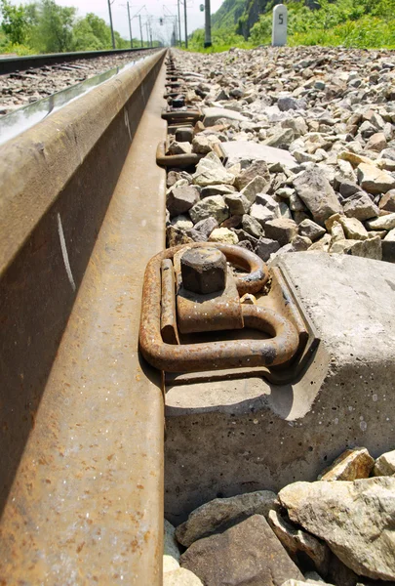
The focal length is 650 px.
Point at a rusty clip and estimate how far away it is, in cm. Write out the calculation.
Position in the image: (223, 348)
Endpoints: (141, 316), (296, 330)
Apparent size = √((296 − 141)² + (330 − 316)²) = 156 px
Real size ≈ 11.7 cm
Distance from the camera = focal length × real size ÷ apparent size = 650 × 11.7 ÷ 156 = 48.7 cm
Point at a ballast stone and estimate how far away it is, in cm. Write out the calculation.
Position in the image: (223, 515)
Endpoints: (176, 533), (275, 494)
Apparent size = √((275 − 176)² + (533 − 494)²) = 106 px
Real size ≈ 8.3 cm
Distance from the camera = focal length × real size ÷ apparent size = 650 × 8.3 ÷ 106 = 50.9 cm
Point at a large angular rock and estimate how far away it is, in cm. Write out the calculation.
Position in the image: (241, 557)
Endpoints: (181, 557), (290, 558)
Apparent size = √((290 − 181)² + (558 − 557)²) = 109 px
Real size ≈ 7.8 cm
Distance from the camera = focal length × real size ÷ apparent size = 650 × 7.8 ÷ 109 = 46.5 cm
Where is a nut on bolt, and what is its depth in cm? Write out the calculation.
Position in the image: (204, 271)
Endpoints: (190, 248), (216, 292)
Apparent size = √((216 − 190)² + (292 − 248)²) = 51 px
Real size ≈ 4.2 cm
Distance from the camera = focal length × real size ÷ apparent size = 650 × 4.2 ÷ 51 = 53.5 cm
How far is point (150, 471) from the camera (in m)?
0.423
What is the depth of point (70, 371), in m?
0.460
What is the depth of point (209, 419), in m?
0.519
